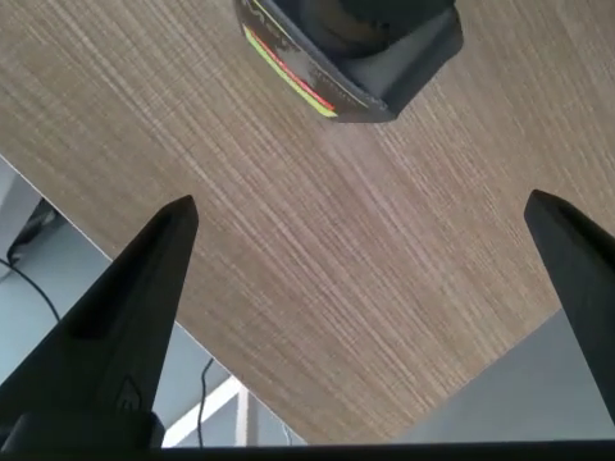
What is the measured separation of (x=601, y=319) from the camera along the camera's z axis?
0.085 m

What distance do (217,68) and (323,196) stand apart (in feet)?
0.257

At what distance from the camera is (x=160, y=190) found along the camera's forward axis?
0.209 meters

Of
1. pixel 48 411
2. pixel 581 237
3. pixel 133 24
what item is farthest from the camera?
pixel 133 24

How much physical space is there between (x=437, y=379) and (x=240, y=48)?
0.718ft

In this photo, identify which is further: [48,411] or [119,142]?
[119,142]

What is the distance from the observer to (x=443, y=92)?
0.665 ft

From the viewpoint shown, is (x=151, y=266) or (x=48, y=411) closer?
(x=48, y=411)

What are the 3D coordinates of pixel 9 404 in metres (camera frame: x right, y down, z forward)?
(-0.045, 0.026, 0.065)

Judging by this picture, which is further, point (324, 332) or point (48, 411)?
point (324, 332)

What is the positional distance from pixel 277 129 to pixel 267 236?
55 mm

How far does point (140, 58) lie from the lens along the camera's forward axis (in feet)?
0.629

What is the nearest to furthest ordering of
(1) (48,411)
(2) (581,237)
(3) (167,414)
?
1. (1) (48,411)
2. (2) (581,237)
3. (3) (167,414)

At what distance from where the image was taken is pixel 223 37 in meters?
0.189

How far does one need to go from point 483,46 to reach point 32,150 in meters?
0.221

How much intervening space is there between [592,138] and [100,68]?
25.1cm

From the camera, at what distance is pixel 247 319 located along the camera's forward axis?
9.12 inches

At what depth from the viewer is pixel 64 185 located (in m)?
0.205

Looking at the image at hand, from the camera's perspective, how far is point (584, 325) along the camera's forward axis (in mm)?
91

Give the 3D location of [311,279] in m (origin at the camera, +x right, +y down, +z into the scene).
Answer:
(0.003, 0.027, 0.228)

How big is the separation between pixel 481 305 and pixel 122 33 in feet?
0.766

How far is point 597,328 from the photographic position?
0.087m

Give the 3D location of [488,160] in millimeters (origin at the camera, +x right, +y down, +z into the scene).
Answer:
(95, -37, 214)
